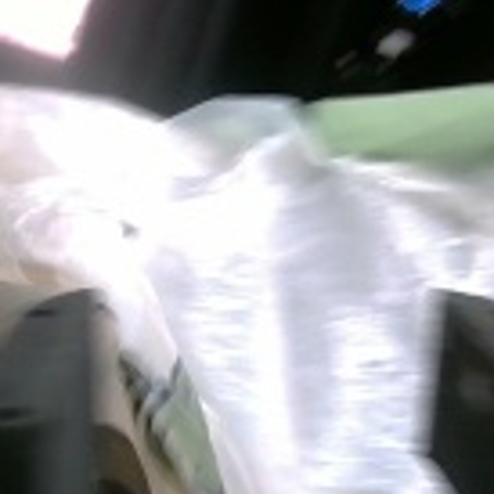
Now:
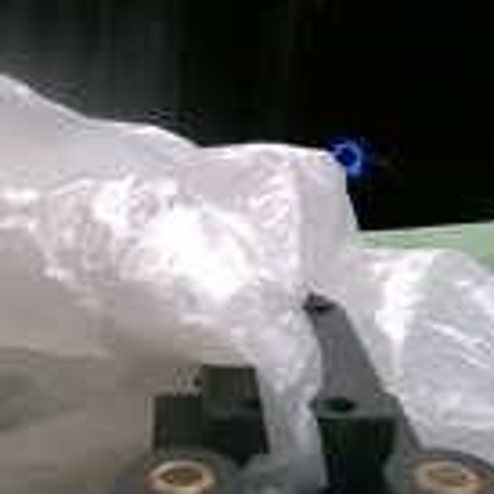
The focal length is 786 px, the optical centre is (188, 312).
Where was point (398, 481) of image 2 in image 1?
on the gripper
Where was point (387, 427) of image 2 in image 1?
on the gripper
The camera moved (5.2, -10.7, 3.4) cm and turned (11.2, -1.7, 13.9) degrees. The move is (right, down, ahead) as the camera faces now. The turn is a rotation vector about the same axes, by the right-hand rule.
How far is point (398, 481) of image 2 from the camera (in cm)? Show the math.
Match in image 1: it moves with the camera, so can't triangulate
Depth by eye: about 7.3 cm
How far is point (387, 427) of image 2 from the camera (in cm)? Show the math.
Match in image 1: it moves with the camera, so can't triangulate
Depth by eye: about 8.2 cm
